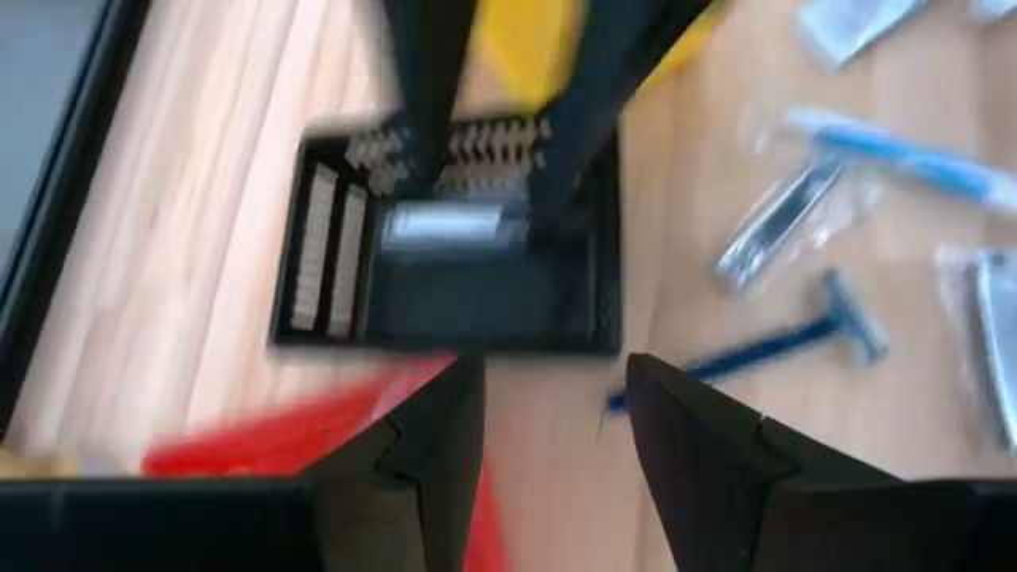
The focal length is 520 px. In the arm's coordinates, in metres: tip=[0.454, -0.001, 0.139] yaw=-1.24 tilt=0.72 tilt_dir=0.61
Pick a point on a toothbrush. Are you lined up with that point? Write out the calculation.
Toothbrush: at (973, 181)
Going straight down, the gripper lands at: (606, 427)
Offset right in the picture ≈ 0.163 m
Offset up in the picture ≈ 0.096 m
Picture right, in the arm's axes = (cos(yaw), sin(yaw)) = (cos(-1.24), sin(-1.24)) = (0.325, -0.946)
Picture up, in the arm's axes = (-sin(yaw), cos(yaw)) = (0.946, 0.325)
Move = offset right · picture right + offset up · picture up = 0.163 · (0.325, -0.946) + 0.096 · (0.946, 0.325) = (0.144, -0.123) m
New position = tip + move = (0.454, -0.001) + (0.144, -0.123) = (0.598, -0.124) m
Length of the move = √(0.144² + (-0.123)²) = 0.189 m
Lined up (within 0.02 m)? 0.189 ≥ 0.02, so no
